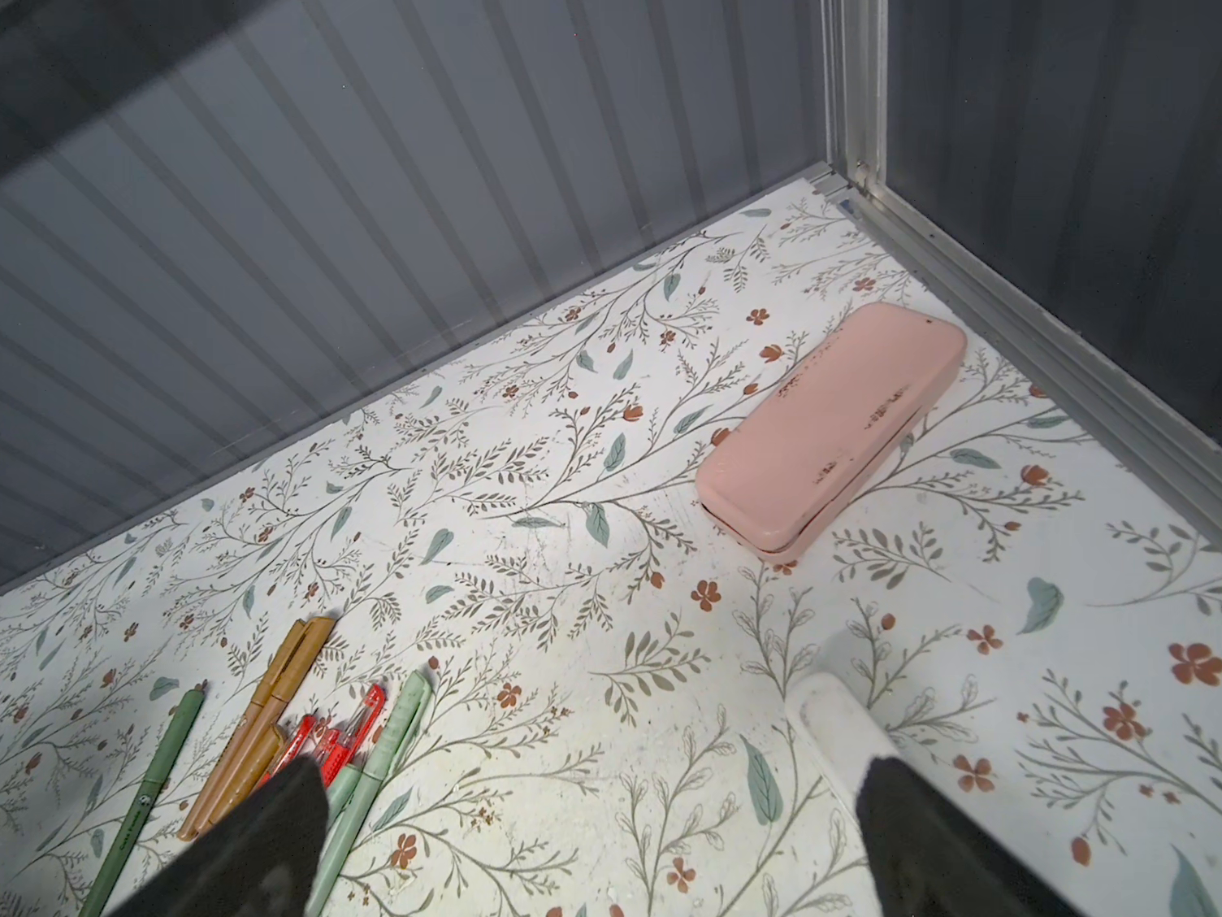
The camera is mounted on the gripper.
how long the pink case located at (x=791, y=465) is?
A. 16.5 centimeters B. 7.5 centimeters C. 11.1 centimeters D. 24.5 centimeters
A
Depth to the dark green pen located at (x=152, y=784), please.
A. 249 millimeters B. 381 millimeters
B
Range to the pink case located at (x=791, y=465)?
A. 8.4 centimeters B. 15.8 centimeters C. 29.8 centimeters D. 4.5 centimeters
C
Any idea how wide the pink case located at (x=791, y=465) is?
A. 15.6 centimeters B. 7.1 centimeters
B
